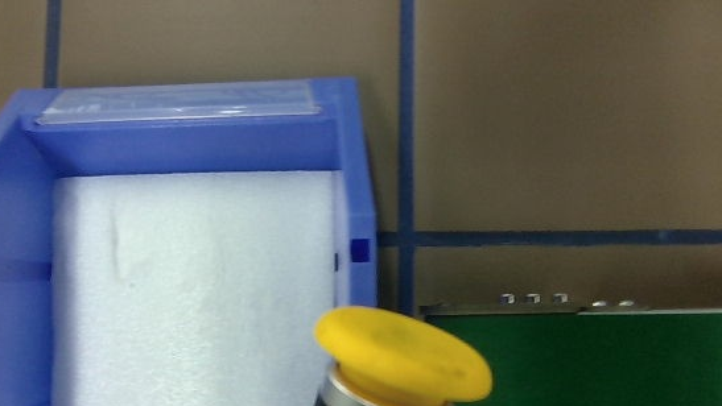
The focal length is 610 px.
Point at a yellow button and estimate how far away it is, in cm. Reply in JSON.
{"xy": [403, 364], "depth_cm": 13.0}
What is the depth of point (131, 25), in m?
0.409
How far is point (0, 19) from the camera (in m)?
0.411
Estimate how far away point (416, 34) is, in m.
0.406
